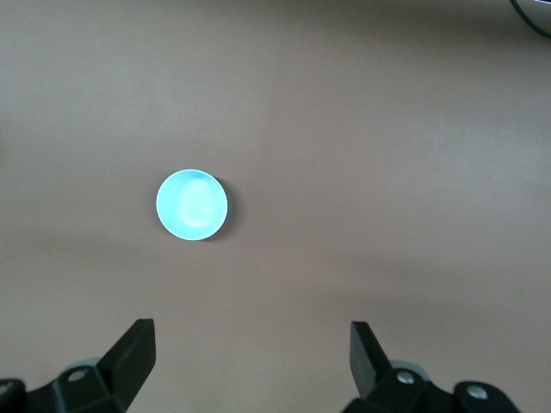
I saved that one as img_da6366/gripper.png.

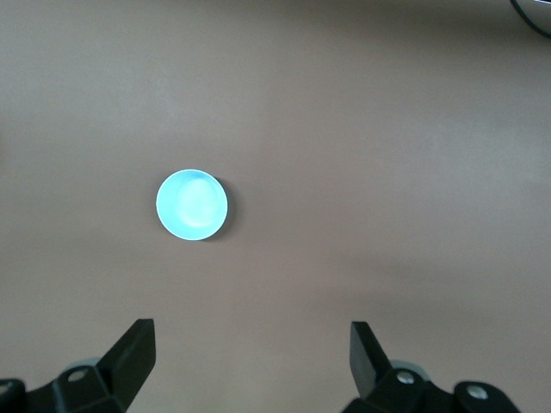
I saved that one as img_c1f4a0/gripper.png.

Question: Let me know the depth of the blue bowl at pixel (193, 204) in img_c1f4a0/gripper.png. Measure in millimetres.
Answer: 596 mm.

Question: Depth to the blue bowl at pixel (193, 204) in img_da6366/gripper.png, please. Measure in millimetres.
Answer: 595 mm.

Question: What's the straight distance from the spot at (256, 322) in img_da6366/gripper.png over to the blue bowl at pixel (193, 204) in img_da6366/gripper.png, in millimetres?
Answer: 249 mm.

